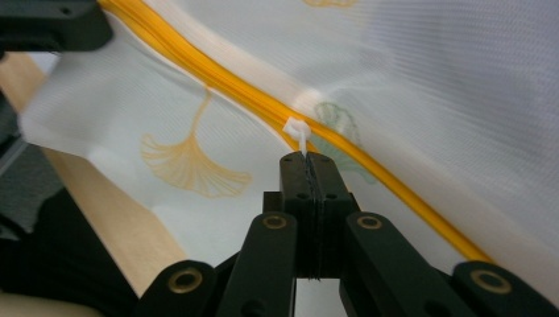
**Question:** Which one's further back, the spot at pixel (100,258) or the spot at pixel (525,99)? Reply in plain English.
**Answer:** The farther one is the spot at pixel (100,258).

**Question:** At what distance from the camera does the spot at pixel (369,164) appear? Reply in plain English.
**Answer:** I'd estimate 0.124 metres.

**Question:** What is the distance between the camera and the spot at pixel (433,196)? Reply in plain English.
**Answer:** Roughly 0.131 metres from the viewpoint.

**Question:** Distance from camera to the spot at pixel (260,61): does it exceed 0.06 metres? (Y/N)
**Answer:** Y

**Question:** What's the camera depth reading for the spot at pixel (539,281)? Reply in plain English.
**Answer:** It's 0.111 metres away.

